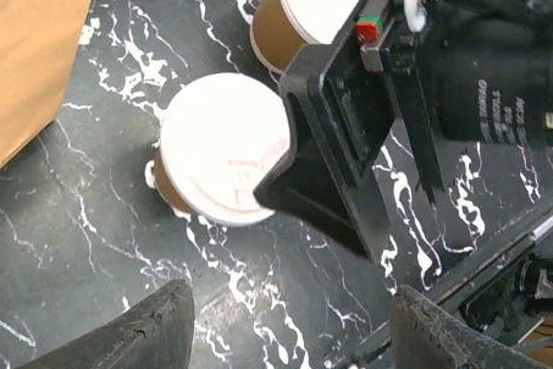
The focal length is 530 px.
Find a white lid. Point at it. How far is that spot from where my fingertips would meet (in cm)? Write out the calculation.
Where the fingertips would meet: at (289, 290), depth ≈ 14.9 cm
White lid: at (222, 124), depth ≈ 30.4 cm
Ahead = object depth - fingertip depth = 30.4 - 14.9 = 15.5 cm
Right of the fingertips ≈ -4.1 cm
Down from the fingertips ≈ -7.7 cm
Total distance = √(ahead² + right² + down²) = √(15.5² + (-4.1)² + (-7.7)²) = 17.8 cm
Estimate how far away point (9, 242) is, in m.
0.339
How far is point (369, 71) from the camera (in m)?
0.189
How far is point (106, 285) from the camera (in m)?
0.365
